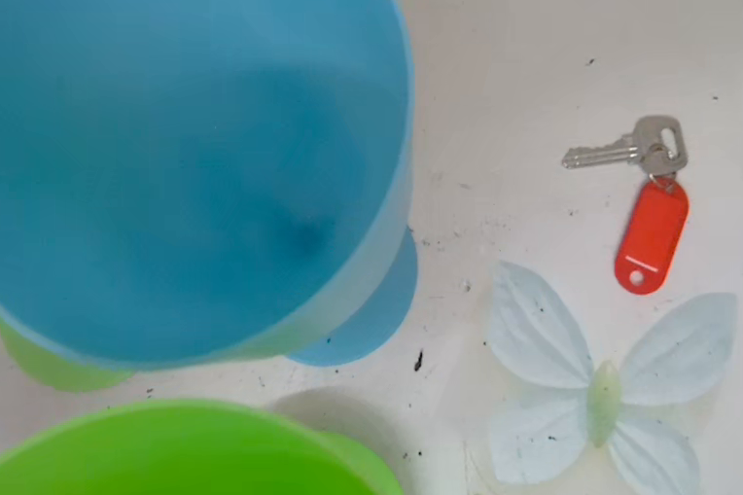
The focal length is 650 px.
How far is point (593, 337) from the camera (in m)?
0.271
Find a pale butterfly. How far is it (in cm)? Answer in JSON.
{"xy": [586, 403], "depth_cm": 26.6}
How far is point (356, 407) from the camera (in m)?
0.265
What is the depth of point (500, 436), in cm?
26.4
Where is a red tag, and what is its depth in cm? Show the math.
Location: (657, 216)
Edges: (631, 292), (671, 179)
Span in the image = √((671 − 631)² + (292 − 179)²) = 120 px
Actual span ≈ 4.8 cm
Depth = focal length × actual span ÷ span in the image = 650 × 4.8 ÷ 120 = 26.0 cm
